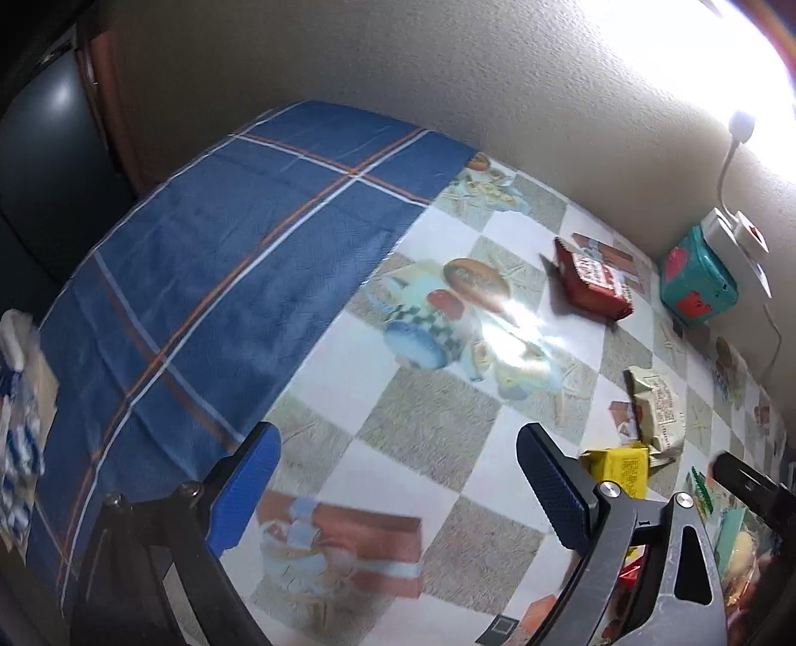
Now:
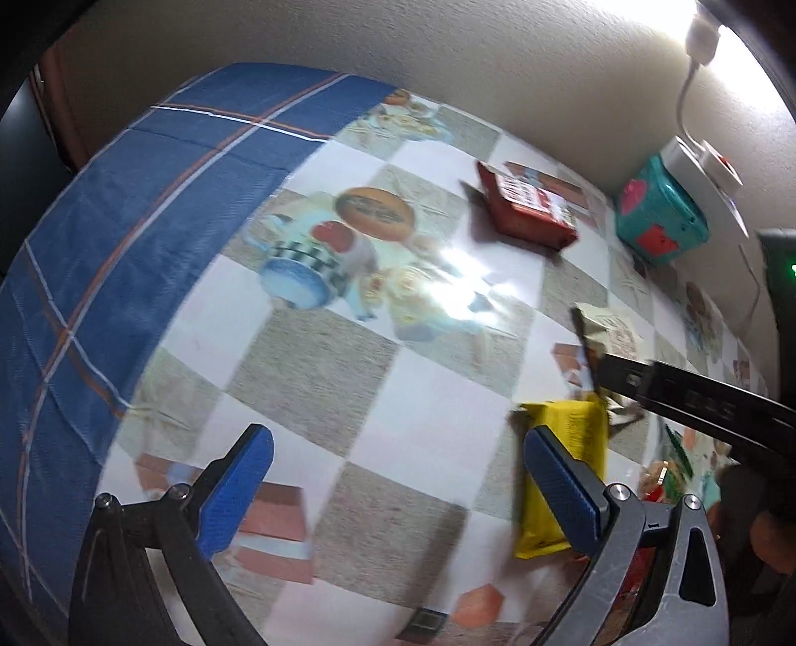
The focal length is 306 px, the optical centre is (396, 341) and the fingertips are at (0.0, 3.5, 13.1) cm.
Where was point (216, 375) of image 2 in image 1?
[347, 422]
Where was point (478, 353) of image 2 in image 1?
[557, 409]
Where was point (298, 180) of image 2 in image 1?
[406, 244]
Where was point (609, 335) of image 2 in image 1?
[653, 393]
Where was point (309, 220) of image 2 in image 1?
[423, 287]
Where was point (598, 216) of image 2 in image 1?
[645, 282]
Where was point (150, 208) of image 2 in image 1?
[256, 248]
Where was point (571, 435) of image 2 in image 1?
[622, 475]
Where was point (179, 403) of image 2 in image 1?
[308, 444]
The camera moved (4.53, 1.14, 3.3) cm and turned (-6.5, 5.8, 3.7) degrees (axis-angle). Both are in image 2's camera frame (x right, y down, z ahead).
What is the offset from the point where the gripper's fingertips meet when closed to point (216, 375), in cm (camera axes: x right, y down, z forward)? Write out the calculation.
In image 1: (347, 422)
Lens distortion: too large to triangulate
Estimated depth ≈ 12.7 cm
Right of the camera ≈ -8.6 cm
Down from the camera ≈ 1.6 cm
From the fingertips = (right, down, depth) − fingertips = (-8.6, 1.6, 12.7) − (0.0, 3.5, 13.1) = (-8.6, -1.9, -0.4) cm
If I closed now, would that point be between the fingertips? no
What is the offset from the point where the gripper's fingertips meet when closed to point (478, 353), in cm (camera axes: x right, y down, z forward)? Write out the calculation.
In image 1: (557, 409)
Lens distortion: too large to triangulate
Estimated depth ≈ 15.6 cm
Right of the camera = (x − centre x) × depth / focal length = (478 − 396) × 15.6 / 306 = 4.2 cm
Down from the camera = (y − centre y) × depth / focal length = (353 − 341) × 15.6 / 306 = 0.6 cm
From the fingertips = (right, down, depth) − fingertips = (4.2, 0.6, 15.6) − (0.0, 3.5, 13.1) = (4.2, -2.9, 2.5) cm
If I closed now, would that point be between the fingertips? no
